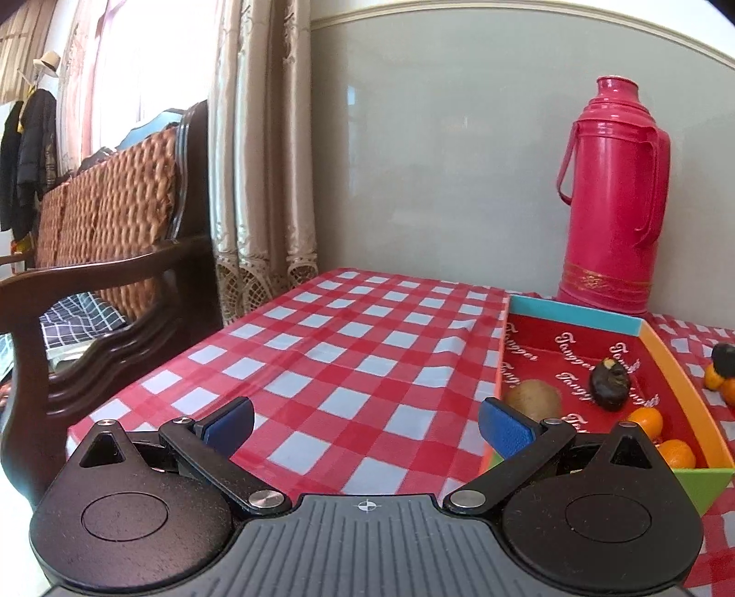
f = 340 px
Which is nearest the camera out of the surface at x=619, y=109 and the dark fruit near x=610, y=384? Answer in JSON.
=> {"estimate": "dark fruit near x=610, y=384"}
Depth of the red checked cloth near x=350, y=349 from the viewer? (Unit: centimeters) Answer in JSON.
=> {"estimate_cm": 35.4}
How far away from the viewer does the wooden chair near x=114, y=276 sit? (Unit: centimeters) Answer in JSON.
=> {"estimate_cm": 47.3}
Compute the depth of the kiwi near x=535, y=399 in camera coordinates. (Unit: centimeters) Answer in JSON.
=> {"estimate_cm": 18.7}
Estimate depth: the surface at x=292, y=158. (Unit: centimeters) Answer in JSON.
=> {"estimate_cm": 57.6}
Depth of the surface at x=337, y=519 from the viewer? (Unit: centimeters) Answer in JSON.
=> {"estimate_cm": 5.5}
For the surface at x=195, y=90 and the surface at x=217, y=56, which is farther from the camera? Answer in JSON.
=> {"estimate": "surface at x=195, y=90"}
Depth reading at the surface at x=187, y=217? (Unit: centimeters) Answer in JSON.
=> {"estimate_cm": 64.9}
